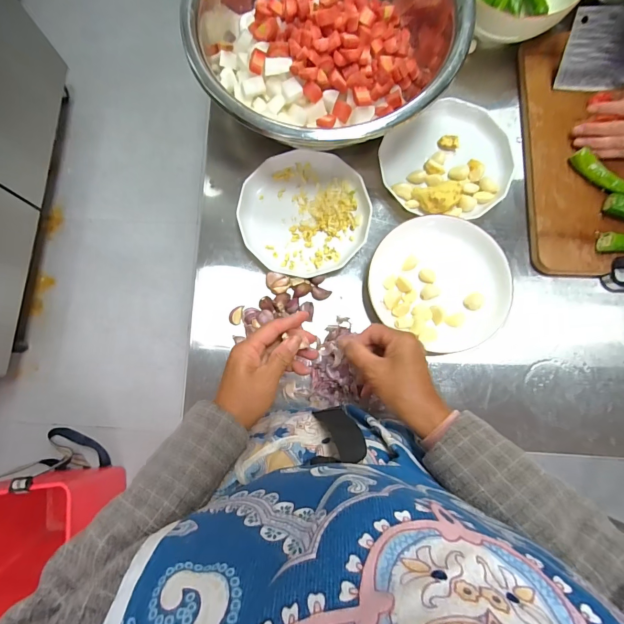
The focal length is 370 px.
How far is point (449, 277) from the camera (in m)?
0.514
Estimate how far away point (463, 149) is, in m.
0.550
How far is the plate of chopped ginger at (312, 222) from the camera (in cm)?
57.8
